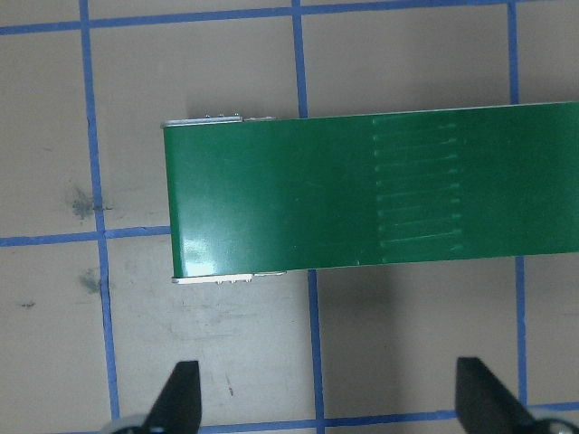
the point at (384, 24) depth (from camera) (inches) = 18.7
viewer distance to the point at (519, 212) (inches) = 16.4
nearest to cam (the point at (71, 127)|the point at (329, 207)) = point at (329, 207)
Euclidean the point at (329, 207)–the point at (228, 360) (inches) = 8.8
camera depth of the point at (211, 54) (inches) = 18.7
